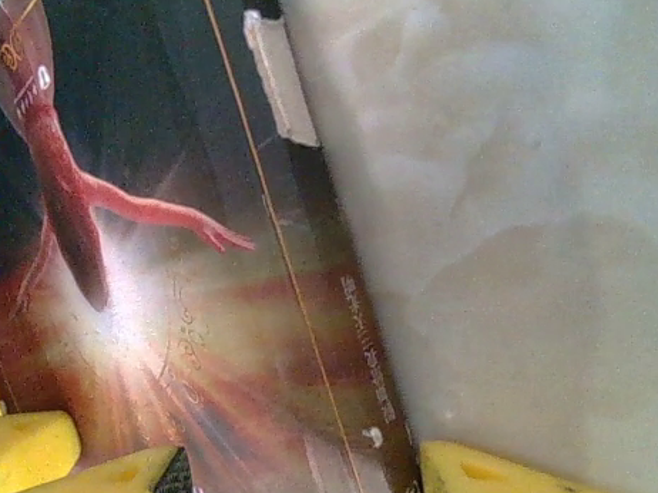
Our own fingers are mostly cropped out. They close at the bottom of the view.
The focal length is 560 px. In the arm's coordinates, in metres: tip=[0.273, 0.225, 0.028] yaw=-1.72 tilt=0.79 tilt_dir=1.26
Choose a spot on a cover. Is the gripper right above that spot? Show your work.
Cover: at (167, 270)
Spot straight below the gripper: (327, 453)
Offset right in the picture ≈ -0.041 m
Offset up in the picture ≈ 0.025 m
Picture right, in the arm's axes = (cos(yaw), sin(yaw)) = (cos(-1.72), sin(-1.72)) = (-0.149, -0.989)
Picture up, in the arm's axes = (-sin(yaw), cos(yaw)) = (0.989, -0.149)
Move = offset right × picture right + offset up × picture up = -0.041 × (-0.149, -0.989) + 0.025 × (0.989, -0.149) = (0.031, 0.037) m
Goal = tip + move = (0.273, 0.225) + (0.031, 0.037) = (0.304, 0.262) m
Distance to move = √(0.031² + 0.037²) = 0.048 m
Lined up (within 0.02 m)? 0.048 ≥ 0.02, so no
